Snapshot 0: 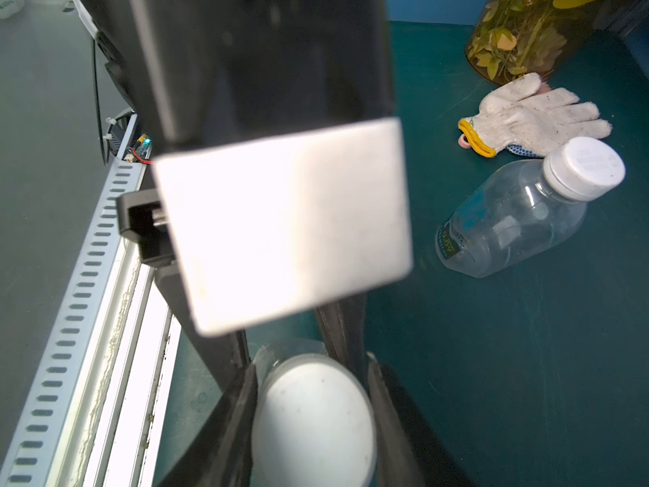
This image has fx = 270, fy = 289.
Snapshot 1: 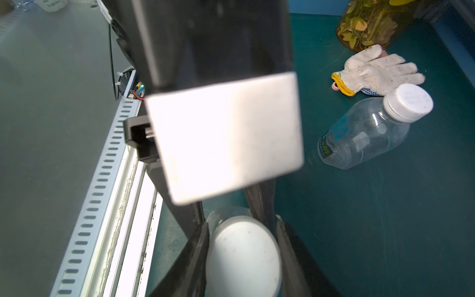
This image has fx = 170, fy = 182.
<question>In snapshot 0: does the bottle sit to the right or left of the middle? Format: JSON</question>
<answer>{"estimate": "right"}</answer>
